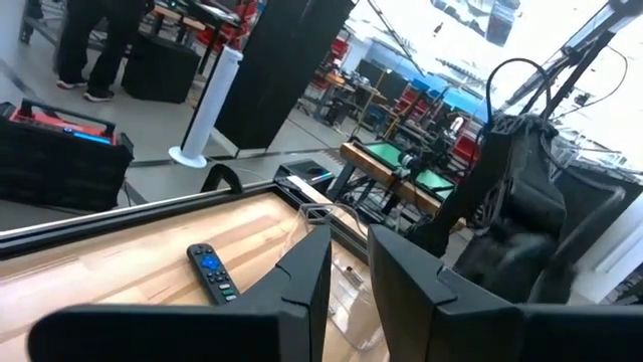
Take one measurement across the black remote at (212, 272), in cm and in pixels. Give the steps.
Real size ≈ 3.8 cm
Edges: (200, 280), (223, 266)
Size in the image = √((223 - 200)² + (280 - 266)²) = 27 px
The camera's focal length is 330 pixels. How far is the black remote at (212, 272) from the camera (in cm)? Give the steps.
Depth = focal length × real size / size in the image = 330 × 3.8 / 27 = 46.4 cm
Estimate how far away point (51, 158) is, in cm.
143.9
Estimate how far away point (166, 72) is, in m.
3.269
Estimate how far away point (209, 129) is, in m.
2.597
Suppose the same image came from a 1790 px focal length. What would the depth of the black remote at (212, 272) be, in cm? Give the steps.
Depth = focal length × real size / size in the image = 1790 × 3.8 / 27 = 251.9 cm
